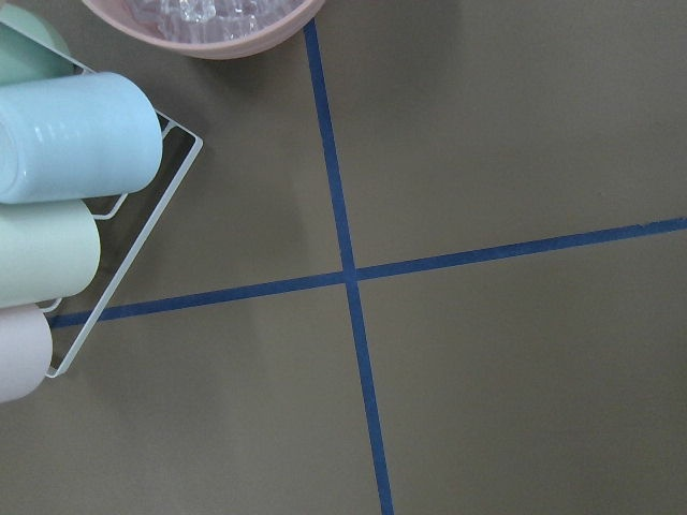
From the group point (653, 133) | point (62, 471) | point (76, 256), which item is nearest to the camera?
point (76, 256)

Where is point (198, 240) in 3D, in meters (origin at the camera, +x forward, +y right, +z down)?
(0.405, -0.118, -0.016)

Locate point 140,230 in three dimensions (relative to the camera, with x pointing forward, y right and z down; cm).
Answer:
(40.3, -16.4, -2.4)

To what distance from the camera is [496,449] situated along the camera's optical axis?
0.410 meters

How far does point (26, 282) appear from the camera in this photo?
28.6 centimetres

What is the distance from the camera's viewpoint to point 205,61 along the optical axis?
1.302ft

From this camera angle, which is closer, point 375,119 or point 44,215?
point 44,215

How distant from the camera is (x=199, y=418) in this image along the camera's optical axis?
413mm

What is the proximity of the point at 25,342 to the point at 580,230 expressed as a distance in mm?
402

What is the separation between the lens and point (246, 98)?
0.398 metres

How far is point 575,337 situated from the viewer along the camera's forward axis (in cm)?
40.3

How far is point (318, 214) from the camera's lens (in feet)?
1.318

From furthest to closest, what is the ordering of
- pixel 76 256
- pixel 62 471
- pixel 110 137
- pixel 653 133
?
1. pixel 62 471
2. pixel 653 133
3. pixel 76 256
4. pixel 110 137

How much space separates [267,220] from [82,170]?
0.500ft

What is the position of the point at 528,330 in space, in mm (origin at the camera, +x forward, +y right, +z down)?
(404, 149, 57)

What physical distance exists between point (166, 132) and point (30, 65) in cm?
12.2

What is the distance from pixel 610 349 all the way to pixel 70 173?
40.5cm

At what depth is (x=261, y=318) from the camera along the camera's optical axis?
0.408m

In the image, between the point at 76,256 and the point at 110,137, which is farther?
the point at 76,256

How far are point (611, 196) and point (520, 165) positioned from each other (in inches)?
3.02

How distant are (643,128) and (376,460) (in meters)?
0.342

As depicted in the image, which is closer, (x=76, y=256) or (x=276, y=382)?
(x=76, y=256)

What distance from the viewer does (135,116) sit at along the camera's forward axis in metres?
0.292
